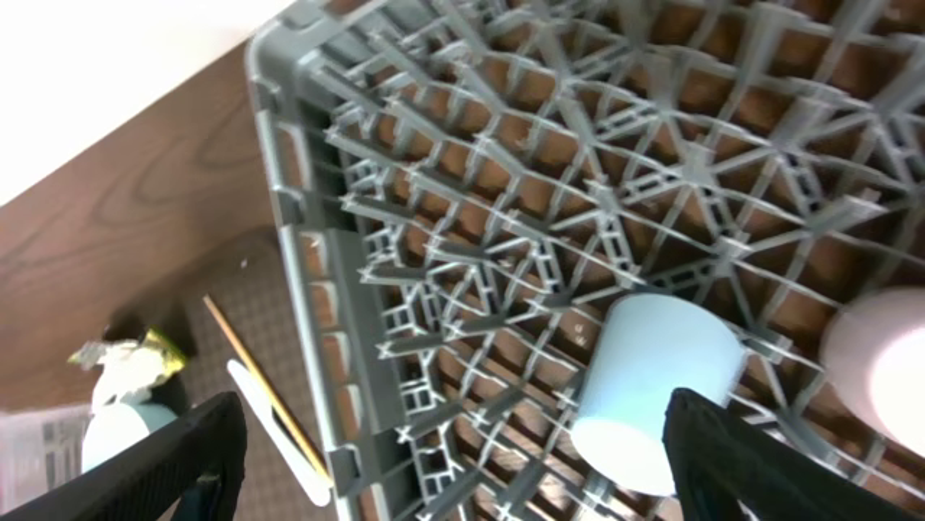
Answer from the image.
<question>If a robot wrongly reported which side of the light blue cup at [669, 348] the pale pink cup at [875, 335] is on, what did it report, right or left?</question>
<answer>left</answer>
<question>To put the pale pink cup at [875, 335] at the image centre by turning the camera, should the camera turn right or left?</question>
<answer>right</answer>
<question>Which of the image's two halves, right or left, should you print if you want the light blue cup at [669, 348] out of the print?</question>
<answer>left</answer>
